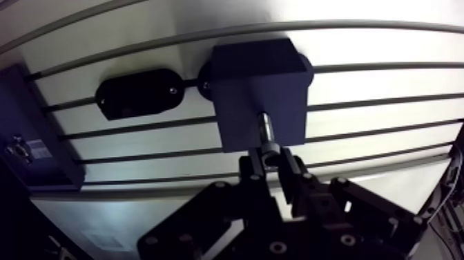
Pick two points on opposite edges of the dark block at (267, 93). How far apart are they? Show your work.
True span ≈ 7.5 cm
Edge pixels: (210, 100), (307, 89)
Apparent span = sqrt((307 - 210)^2 + (100 - 89)^2) = 98 px
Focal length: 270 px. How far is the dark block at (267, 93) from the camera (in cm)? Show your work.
Depth = focal length * true span / apparent span = 270 * 7.5 / 98 = 20.7 cm
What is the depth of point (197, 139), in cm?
32.4
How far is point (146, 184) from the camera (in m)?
0.387
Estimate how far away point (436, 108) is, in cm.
28.3
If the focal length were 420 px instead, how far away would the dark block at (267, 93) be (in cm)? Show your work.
Depth = focal length * true span / apparent span = 420 * 7.5 / 98 = 32.1 cm
